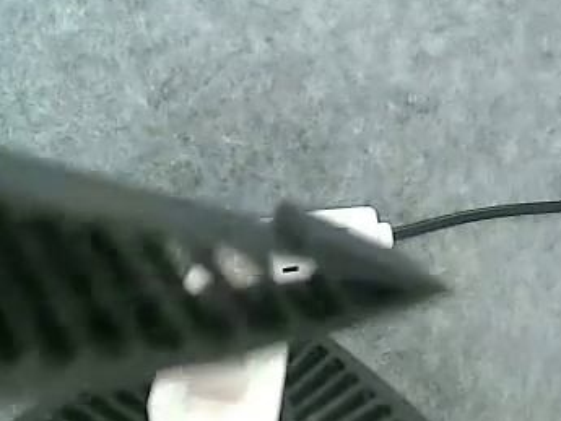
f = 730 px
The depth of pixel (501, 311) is 32.7 centimeters.
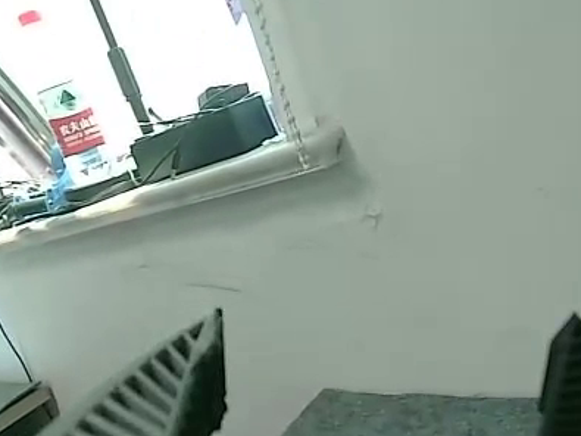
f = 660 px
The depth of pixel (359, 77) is 57.9 centimeters.
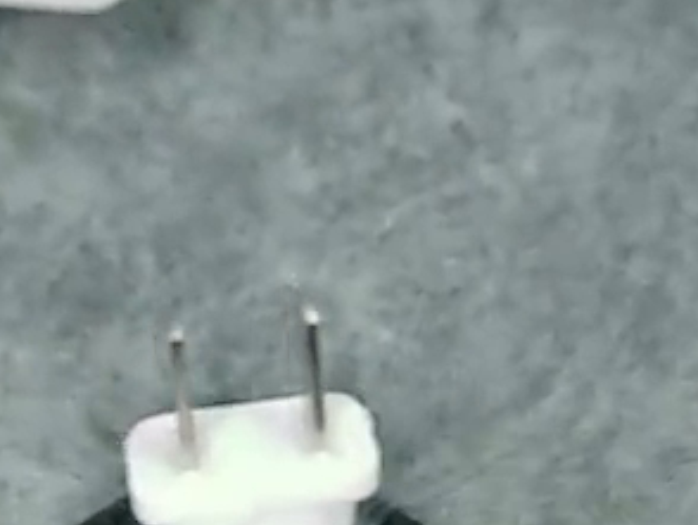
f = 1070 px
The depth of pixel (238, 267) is 10.5 centimeters.
